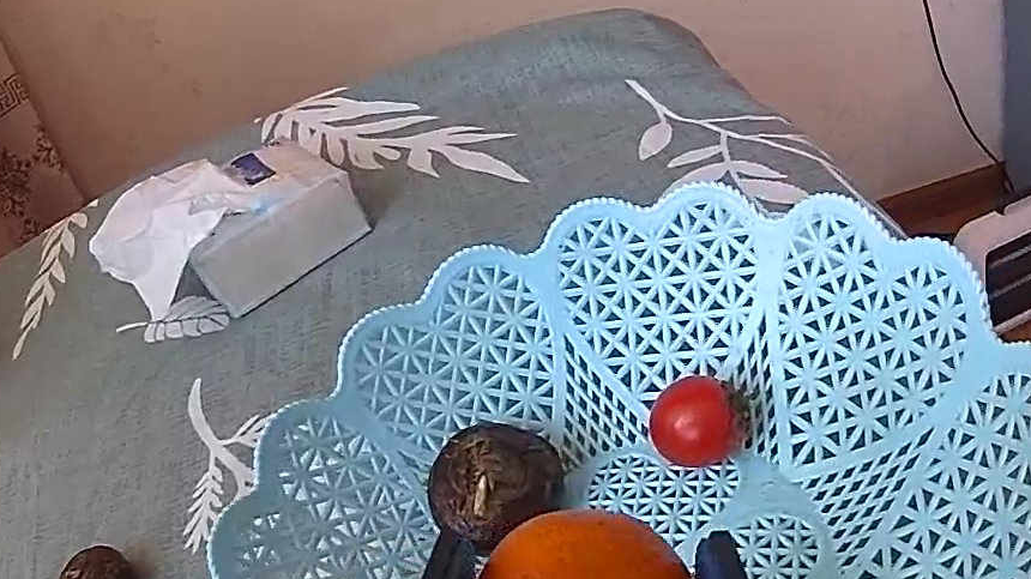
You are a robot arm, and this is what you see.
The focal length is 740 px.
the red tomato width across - 0.029 meters.
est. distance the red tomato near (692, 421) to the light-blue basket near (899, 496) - 0.061 meters.
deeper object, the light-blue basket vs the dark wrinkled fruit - The dark wrinkled fruit.
